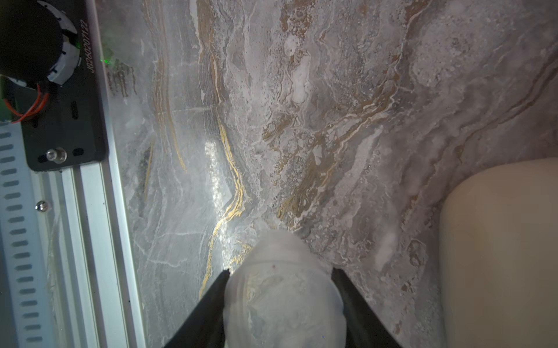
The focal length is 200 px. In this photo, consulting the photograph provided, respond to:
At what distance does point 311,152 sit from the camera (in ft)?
0.558

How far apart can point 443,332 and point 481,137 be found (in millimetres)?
155

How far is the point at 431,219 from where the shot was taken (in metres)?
0.164

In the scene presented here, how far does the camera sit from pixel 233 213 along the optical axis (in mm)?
176

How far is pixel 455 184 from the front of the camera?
0.531ft

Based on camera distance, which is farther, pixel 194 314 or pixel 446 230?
pixel 446 230

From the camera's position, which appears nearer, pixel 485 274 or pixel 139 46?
pixel 485 274

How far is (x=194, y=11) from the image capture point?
176 mm

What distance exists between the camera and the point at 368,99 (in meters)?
0.166

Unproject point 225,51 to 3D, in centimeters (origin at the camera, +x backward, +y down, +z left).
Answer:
(-17.4, -9.9, 4.8)

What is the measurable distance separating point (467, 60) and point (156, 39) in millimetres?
269

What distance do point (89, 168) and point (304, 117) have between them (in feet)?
0.682

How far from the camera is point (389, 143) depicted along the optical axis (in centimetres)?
16.5

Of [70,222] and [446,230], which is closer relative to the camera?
[446,230]

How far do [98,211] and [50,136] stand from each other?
7.5cm

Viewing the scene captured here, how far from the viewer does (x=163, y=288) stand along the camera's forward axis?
0.597 ft

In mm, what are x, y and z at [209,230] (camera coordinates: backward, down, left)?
(-178, 51, 64)

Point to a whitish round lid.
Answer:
(283, 301)
